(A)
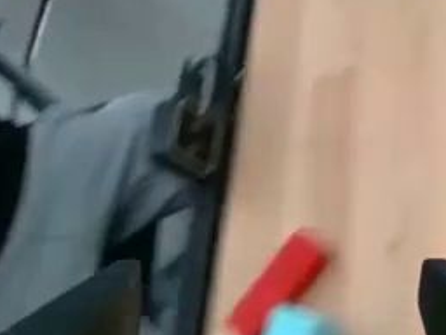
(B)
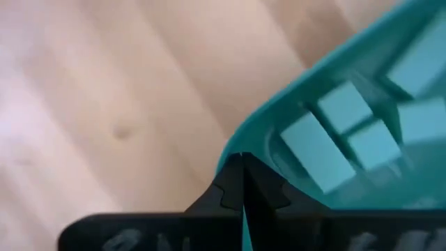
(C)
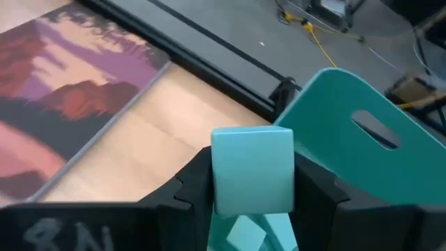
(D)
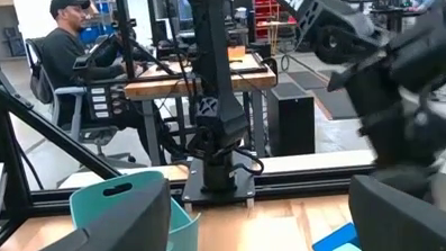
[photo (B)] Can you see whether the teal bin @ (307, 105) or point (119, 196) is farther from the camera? point (119, 196)
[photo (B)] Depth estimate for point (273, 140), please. 183 mm
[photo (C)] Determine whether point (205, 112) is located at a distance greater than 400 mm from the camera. nope
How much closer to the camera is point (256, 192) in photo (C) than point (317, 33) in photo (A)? 329 mm
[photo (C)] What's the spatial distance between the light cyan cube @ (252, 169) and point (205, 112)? 219 mm
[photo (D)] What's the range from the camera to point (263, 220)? 573 mm
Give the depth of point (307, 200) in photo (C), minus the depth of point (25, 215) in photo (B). -183 mm
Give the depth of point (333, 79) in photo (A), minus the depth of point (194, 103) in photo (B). 175 mm
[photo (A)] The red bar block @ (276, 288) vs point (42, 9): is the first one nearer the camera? yep
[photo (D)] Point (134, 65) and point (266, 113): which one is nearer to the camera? point (134, 65)
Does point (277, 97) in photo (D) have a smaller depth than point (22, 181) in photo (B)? nope
